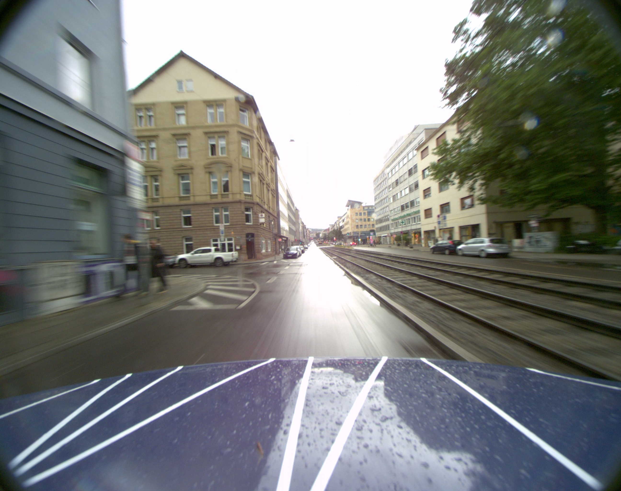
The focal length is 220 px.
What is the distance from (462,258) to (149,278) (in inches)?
858

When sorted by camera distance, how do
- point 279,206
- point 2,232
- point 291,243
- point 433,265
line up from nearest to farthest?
point 2,232 → point 433,265 → point 279,206 → point 291,243

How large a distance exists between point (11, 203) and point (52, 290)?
6.30 feet

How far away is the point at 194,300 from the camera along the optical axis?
7294 mm

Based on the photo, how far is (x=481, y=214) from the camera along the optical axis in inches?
944

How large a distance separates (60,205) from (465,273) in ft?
48.7

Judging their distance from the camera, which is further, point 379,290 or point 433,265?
point 433,265

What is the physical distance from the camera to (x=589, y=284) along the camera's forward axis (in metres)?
7.51

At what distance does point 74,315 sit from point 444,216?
29.6 metres

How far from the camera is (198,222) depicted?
76.8 feet

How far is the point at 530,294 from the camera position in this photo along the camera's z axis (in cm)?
593

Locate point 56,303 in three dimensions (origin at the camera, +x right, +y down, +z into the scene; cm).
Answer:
(-569, 124, 486)

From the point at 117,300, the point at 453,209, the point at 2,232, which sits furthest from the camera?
the point at 453,209

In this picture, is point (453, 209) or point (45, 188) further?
point (453, 209)

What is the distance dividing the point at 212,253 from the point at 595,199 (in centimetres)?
2885

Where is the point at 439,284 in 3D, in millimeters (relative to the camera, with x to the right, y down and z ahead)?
(4937, 1395, 8402)

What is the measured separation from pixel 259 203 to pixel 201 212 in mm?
6164

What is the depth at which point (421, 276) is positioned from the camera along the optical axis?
10474 mm

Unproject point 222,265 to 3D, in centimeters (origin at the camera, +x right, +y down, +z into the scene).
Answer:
(-786, 150, 1919)

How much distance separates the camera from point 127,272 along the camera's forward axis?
255 inches

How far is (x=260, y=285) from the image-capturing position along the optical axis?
9.80 m

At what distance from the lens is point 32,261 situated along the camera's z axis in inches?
188

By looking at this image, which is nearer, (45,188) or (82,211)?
(45,188)
